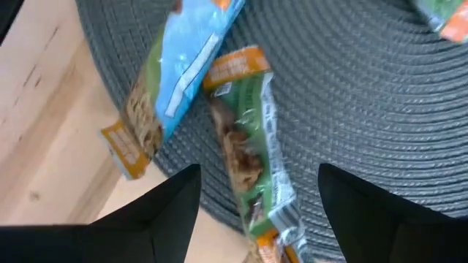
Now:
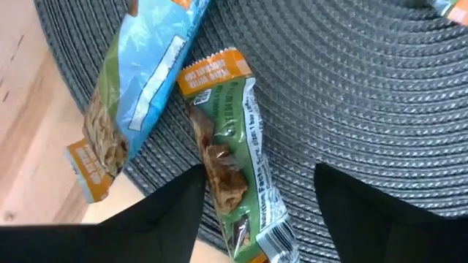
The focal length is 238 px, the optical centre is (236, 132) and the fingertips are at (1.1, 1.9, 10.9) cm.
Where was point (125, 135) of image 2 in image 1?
[161, 121]
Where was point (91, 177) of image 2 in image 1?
[125, 158]
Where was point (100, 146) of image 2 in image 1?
[140, 129]
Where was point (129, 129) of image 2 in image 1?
[165, 116]
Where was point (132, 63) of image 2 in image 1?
[174, 55]
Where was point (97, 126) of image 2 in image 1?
[139, 111]
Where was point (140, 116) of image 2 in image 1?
[174, 104]
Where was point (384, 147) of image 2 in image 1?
[383, 142]
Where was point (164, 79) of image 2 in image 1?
[198, 72]
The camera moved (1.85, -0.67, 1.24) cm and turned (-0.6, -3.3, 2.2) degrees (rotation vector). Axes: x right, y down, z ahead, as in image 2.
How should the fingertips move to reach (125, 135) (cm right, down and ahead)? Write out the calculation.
In image 1: (161, 121)
Lens distortion: small
With the camera's turn undone = (161, 121) rotated by (0.6, 3.3, -2.2) degrees = (175, 121)
Parallax in x = 175 − 125 = 50 px
Pixels from centre = 175 − 236 = -61 px
Depth = (focal length × move right − pixels from centre × move ahead) / parallax = (238 × 1.85 − (-61) × 1.24) / 50 = (440.3 − (-75.64)) / 50 = 515.94 / 50 = 10.3 cm
Right of the camera = (x − centre x) × depth / focal length = (125 − 236) × 10.3 / 238 = -4.8 cm
Down from the camera = (y − centre y) × depth / focal length = (135 − 132) × 10.3 / 238 = 0.1 cm
From the fingertips = (right, down, depth) − fingertips = (-4.8, 0.1, 10.3) − (1.1, 1.9, 10.9) = (-5.9, -1.8, -0.6) cm
Between the fingers? no
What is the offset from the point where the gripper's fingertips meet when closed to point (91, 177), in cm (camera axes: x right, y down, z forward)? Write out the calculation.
In image 1: (125, 158)
Lens distortion: small
With the camera's turn undone = (125, 158) rotated by (0.6, 3.3, -2.2) degrees = (142, 159)
Parallax in x = 142 − 91 = 51 px
Pixels from centre = 142 − 236 = -94 px
Depth = (focal length × move right − pixels from centre × move ahead) / parallax = (238 × 1.85 − (-94) × 1.24) / 51 = (440.3 − (-116.56)) / 51 = 556.86 / 51 = 10.9 cm
Right of the camera = (x − centre x) × depth / focal length = (91 − 236) × 10.9 / 238 = -6.6 cm
Down from the camera = (y − centre y) × depth / focal length = (177 − 132) × 10.9 / 238 = 2.1 cm
From the fingertips = (right, down, depth) − fingertips = (-6.6, 2.1, 10.9) − (1.1, 1.9, 10.9) = (-7.7, 0.2, 0.0) cm
Between the fingers? no
